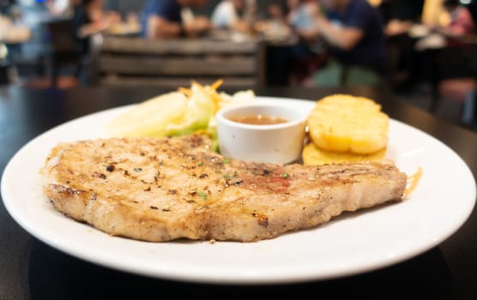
- Guess the length of the small white sauce bowl.
- About 0.064m.
- Find the depth of the grilled steak.
- About 0.326m.
- What's the span of the grilled steak along its longest direction?
- About 0.201m.
- What depth would a depth sensor at the camera report for the small white sauce bowl?
- About 0.410m.
